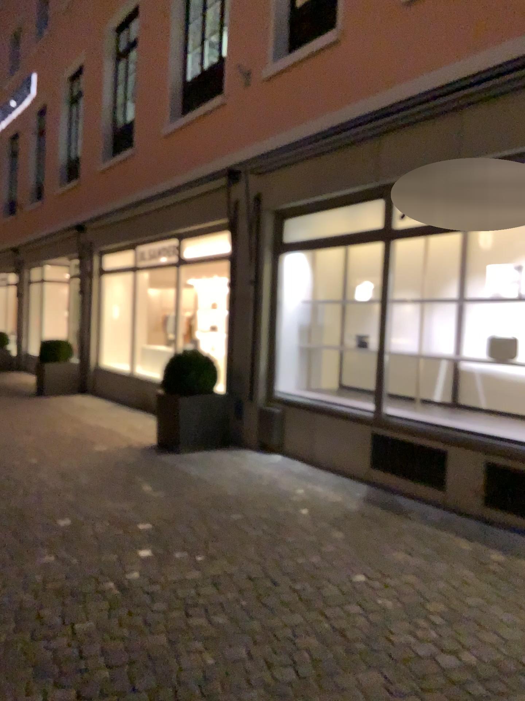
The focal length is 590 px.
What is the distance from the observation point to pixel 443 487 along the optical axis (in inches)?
173

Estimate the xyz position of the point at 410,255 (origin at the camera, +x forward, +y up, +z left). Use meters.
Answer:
(4.97, 0.74, -1.25)

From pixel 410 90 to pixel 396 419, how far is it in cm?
252

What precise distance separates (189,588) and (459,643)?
1296 mm

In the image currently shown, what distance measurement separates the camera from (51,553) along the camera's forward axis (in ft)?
11.2

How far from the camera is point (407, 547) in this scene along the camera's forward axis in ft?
11.5

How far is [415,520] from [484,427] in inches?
34.1

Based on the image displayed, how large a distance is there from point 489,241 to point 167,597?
340 centimetres

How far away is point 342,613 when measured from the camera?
8.96 ft

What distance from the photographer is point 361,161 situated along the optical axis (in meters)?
4.95

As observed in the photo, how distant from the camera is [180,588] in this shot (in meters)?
2.97

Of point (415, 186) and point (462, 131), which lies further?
point (415, 186)

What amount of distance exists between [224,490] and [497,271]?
8.89 ft

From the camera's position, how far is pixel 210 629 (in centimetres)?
258

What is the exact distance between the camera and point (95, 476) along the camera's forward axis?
16.2ft

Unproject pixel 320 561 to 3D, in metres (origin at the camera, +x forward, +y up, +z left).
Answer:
(3.31, -1.23, -0.33)

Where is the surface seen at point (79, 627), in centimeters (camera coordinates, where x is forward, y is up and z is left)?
(259, -125, 80)

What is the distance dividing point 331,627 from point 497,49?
360 cm

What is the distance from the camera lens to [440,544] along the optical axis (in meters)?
3.57
